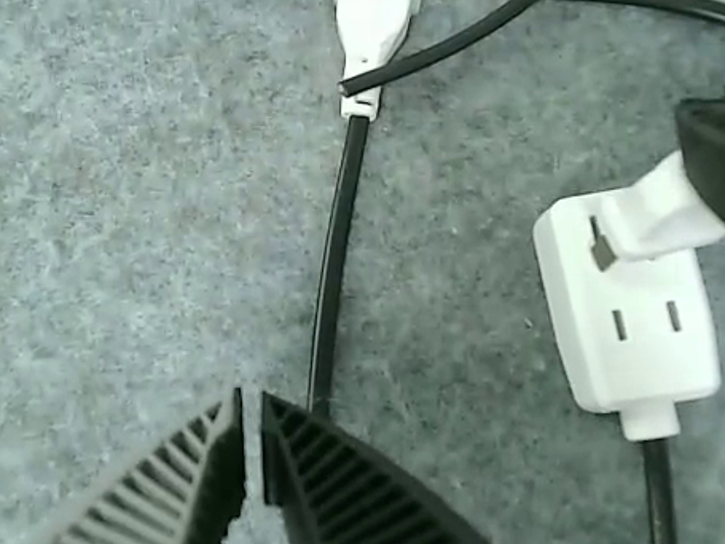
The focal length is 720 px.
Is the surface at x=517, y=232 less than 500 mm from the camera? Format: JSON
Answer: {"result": true}
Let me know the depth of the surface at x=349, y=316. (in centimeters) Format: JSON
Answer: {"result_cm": 18.3}
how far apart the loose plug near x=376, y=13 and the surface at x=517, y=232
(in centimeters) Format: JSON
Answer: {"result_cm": 6.7}
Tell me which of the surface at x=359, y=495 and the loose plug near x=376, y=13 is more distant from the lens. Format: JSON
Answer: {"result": "loose plug near x=376, y=13"}
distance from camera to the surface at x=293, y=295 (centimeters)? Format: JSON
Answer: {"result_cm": 18.5}
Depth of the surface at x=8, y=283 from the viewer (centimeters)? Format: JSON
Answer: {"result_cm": 18.6}
